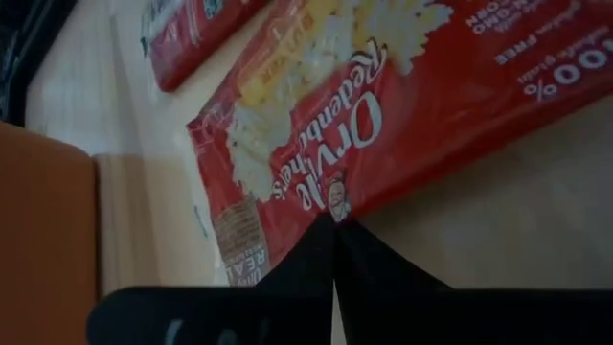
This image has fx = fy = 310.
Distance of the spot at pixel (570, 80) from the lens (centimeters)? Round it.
~7 cm

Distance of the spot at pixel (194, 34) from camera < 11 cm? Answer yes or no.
no

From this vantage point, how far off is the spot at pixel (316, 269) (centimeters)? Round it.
~7 cm

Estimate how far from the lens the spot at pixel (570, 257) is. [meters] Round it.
~0.08 m

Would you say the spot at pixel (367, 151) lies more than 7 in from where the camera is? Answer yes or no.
no

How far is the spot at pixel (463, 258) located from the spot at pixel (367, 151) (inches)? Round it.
~2 in

